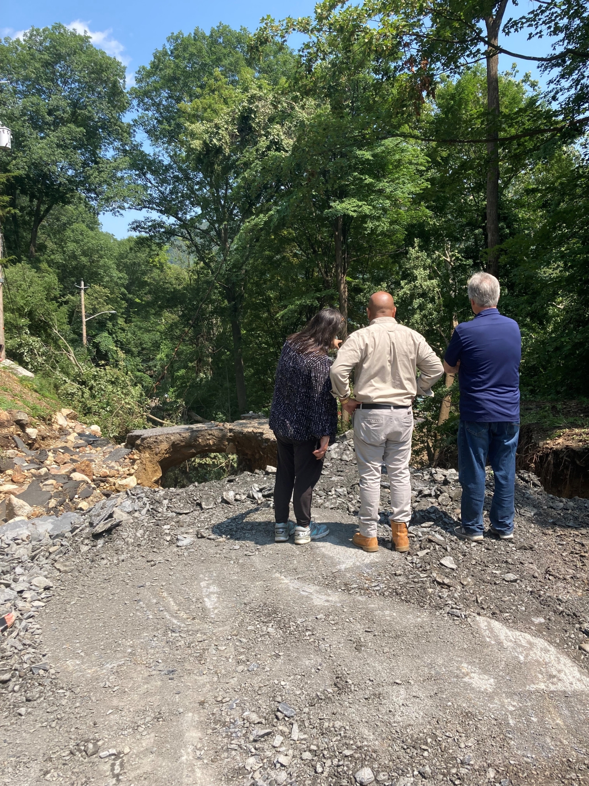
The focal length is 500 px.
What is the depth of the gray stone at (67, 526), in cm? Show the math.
Endpoints: (49, 535), (81, 515)
Physical size ≈ 38.3 cm
Size in the image = √((81 - 49)² + (535 - 515)²) = 38 px
Depth = focal length × physical size / size in the image = 500 × 38.3 / 38 = 503.9 cm
